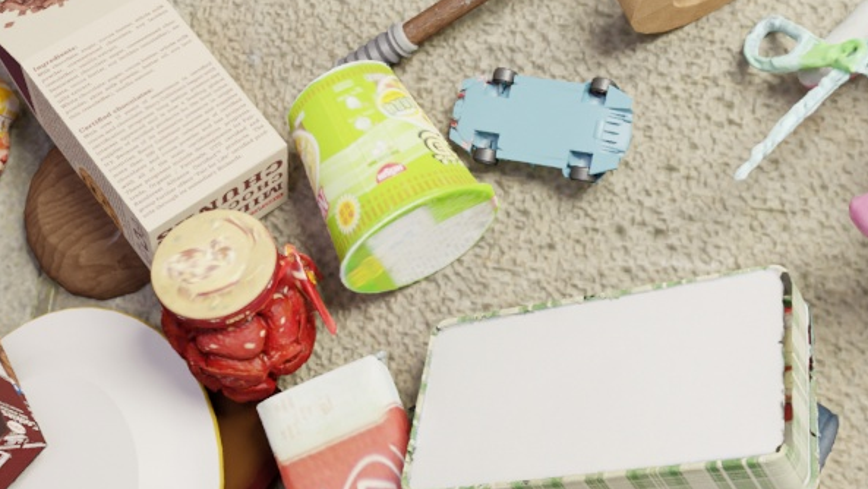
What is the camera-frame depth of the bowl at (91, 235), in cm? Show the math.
Edge pixels: (45, 155), (143, 287)
True size parallel to the image plane ≈ 10.4 cm
Size in the image = √((143 − 45)² + (287 − 155)²) = 164 px
Focal length ≈ 1340 px
Distance from the camera = focal length × true size ÷ size in the image = 1340 × 10.4 ÷ 164 = 85.0 cm
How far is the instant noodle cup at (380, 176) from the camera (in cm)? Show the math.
Edge pixels: (352, 62), (430, 276)
True size parallel to the image plane ≈ 13.0 cm
Size in the image = √((430 − 352)² + (276 − 62)²) = 228 px
Distance from the camera = focal length × true size ÷ size in the image = 1340 × 13.0 ÷ 228 = 76.4 cm
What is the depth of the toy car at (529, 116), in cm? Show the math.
Edge pixels: (452, 107), (632, 135)
True size parallel to the image plane ≈ 10.5 cm
Size in the image = √((632 − 452)² + (135 − 107)²) = 182 px
Distance from the camera = focal length × true size ÷ size in the image = 1340 × 10.5 ÷ 182 = 77.3 cm
